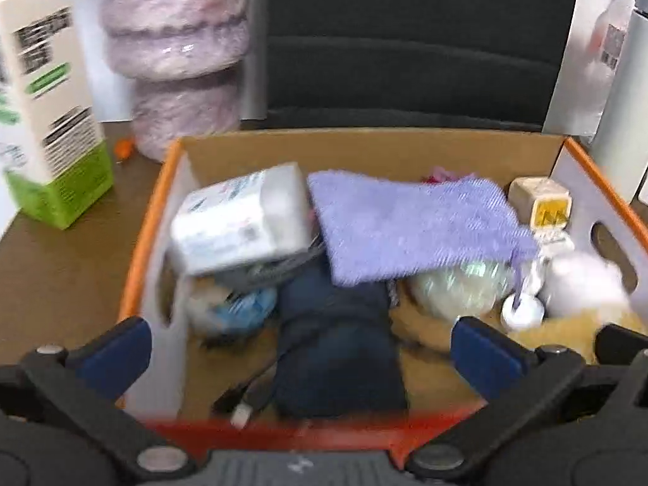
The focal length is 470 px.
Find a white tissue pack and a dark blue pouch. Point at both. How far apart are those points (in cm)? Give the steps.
White tissue pack: at (239, 218), depth ≈ 26.9 cm
Dark blue pouch: at (340, 351), depth ≈ 24.5 cm
Difference across the image ≈ 9.1 cm
Depth difference = 26.9 - 24.5 = 2.4 cm
Total distance = √(difference across the image² + depth difference²) = √(9.1² + 2.4²) = 9.4 cm
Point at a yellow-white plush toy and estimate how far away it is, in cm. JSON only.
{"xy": [586, 294], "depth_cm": 25.6}
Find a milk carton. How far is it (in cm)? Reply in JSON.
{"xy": [30, 85], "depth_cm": 28.9}
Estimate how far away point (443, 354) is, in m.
0.274
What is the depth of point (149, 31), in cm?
33.8
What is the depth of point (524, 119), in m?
0.390
